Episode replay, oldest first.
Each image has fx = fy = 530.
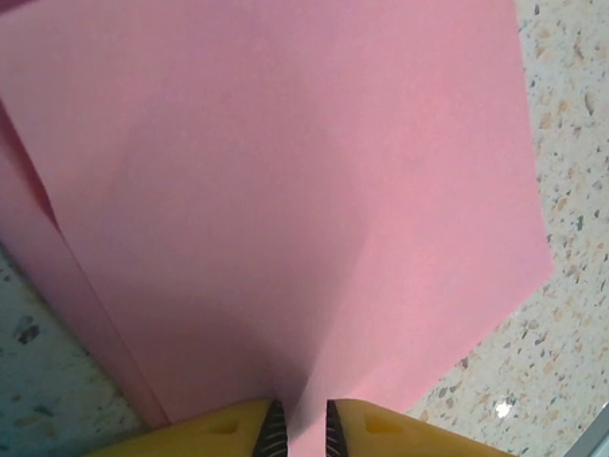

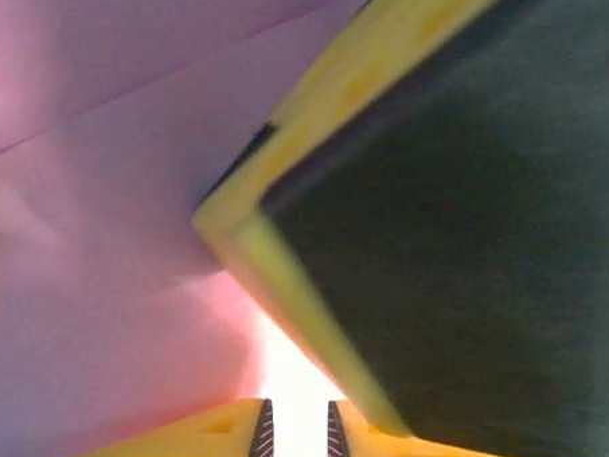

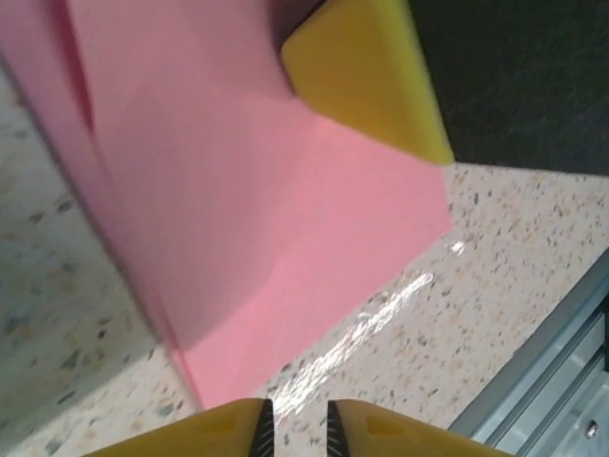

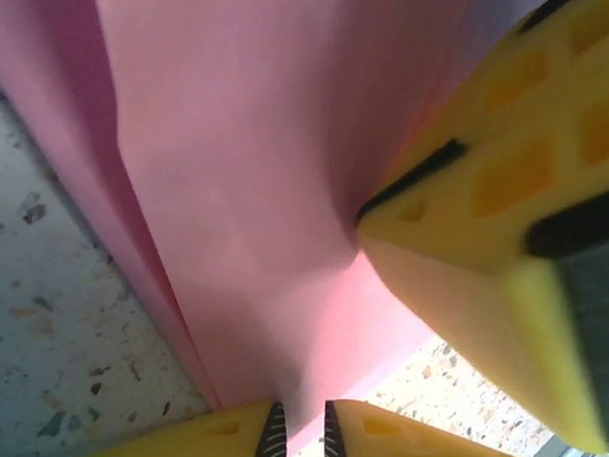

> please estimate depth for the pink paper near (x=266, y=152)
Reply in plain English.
It's roughly 7.4 centimeters from the lens.
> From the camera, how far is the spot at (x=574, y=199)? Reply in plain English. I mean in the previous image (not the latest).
Around 21.6 centimeters.
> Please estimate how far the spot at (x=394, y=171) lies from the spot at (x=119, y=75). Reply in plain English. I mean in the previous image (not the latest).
Looks like 7.7 centimeters.
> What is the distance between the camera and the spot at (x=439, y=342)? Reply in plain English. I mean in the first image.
11.3 centimeters, roughly.
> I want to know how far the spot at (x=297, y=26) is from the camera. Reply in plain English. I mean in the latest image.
Roughly 7.0 centimeters.
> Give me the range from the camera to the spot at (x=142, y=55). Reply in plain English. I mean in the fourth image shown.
I'd estimate 6.0 centimeters.
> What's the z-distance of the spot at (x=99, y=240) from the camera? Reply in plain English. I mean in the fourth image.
Its depth is about 6.5 centimeters.
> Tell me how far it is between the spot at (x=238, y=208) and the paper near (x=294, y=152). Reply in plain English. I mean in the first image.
About 1.2 centimeters apart.
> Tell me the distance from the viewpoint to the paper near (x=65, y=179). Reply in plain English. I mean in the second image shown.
Close to 7.1 centimeters.
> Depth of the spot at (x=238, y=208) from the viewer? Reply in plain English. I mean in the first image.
Approximately 7.7 centimeters.
